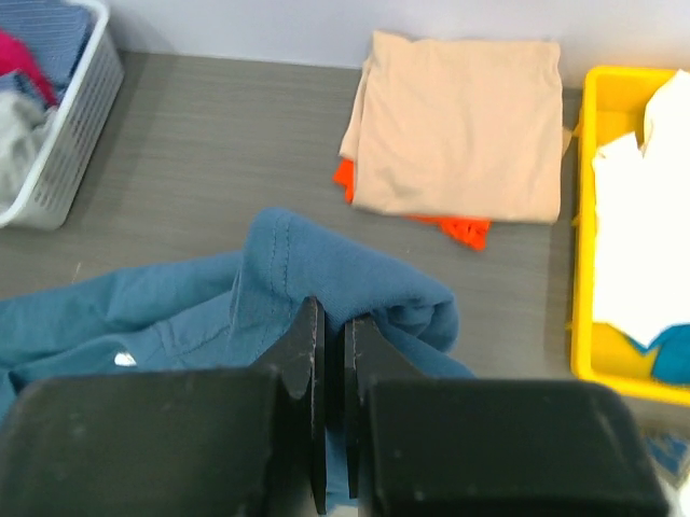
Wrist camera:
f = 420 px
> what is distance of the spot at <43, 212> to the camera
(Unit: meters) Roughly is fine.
0.54
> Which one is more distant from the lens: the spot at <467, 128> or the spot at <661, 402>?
spot at <467, 128>
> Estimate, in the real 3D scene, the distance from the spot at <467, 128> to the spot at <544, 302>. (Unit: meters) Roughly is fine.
0.22
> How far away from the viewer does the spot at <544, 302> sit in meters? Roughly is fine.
0.48
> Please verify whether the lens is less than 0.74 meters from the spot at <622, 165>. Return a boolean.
true
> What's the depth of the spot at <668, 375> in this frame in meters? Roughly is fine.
0.43
